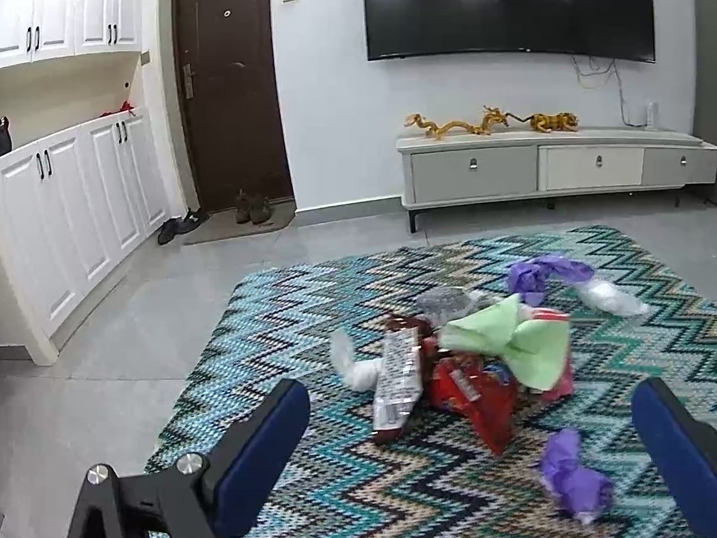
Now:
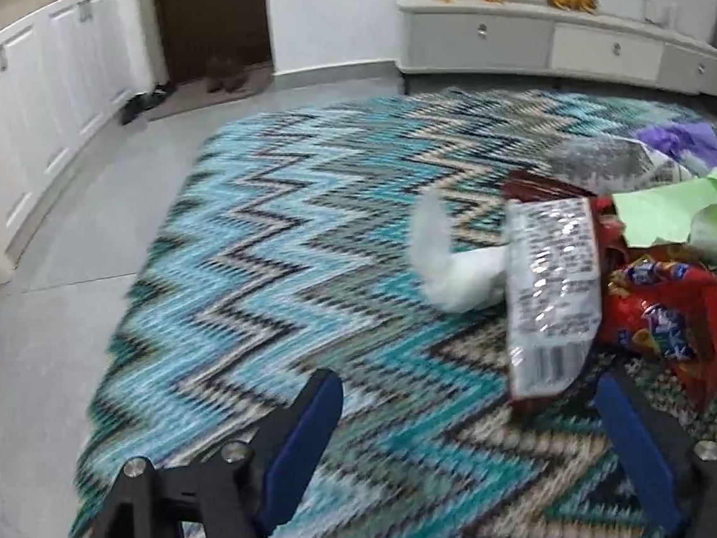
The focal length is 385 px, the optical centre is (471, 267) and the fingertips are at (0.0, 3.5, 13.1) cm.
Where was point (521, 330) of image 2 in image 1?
[379, 396]
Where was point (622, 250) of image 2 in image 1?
[438, 353]
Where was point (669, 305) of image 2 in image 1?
[460, 384]
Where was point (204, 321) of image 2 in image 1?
[224, 426]
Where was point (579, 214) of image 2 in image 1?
[410, 336]
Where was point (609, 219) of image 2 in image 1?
[430, 338]
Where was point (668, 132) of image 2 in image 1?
[534, 264]
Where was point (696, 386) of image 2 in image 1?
[486, 431]
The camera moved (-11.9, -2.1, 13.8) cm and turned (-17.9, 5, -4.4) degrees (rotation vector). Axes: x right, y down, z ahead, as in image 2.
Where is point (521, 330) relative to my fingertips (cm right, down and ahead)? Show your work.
Match in image 1: (379, 396)
Lens distortion: small
Without the rotation = (379, 396) rotated by (17.9, -5, 4.4) degrees = (343, 264)
Parallax in x = 343 − 521 = -178 px
Pixels from centre = 343 − 471 = -128 px
Depth = (focal length × move right − pixels from centre × move ahead) ÷ parallax = (385 × (-11.9) − (-128) × 13.8) ÷ (-178) = (-4581.5 − (-1766.4)) ÷ (-178) = -2815.1 ÷ (-178) = 15.8 cm
Right of the camera = (x − centre x) × depth ÷ focal length = (521 − 471) × 15.8 ÷ 385 = 2.1 cm
Down from the camera = (y − centre y) × depth ÷ focal length = (330 − 267) × 15.8 ÷ 385 = 2.6 cm
From the fingertips = (right, down, depth) − fingertips = (2.1, 2.6, 15.8) − (0.0, 3.5, 13.1) = (2.1, -0.9, 2.7) cm
Between the fingers? no
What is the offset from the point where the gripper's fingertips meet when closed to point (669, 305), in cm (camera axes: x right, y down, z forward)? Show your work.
Match in image 1: (460, 384)
Lens distortion: too large to triangulate
Depth by eye ≈ 13.9 cm
Right of the camera ≈ 7.9 cm
Down from the camera ≈ 1.5 cm
From the fingertips = (right, down, depth) − fingertips = (7.9, 1.5, 13.9) − (0.0, 3.5, 13.1) = (7.9, -2.0, 0.8) cm
Between the fingers? no
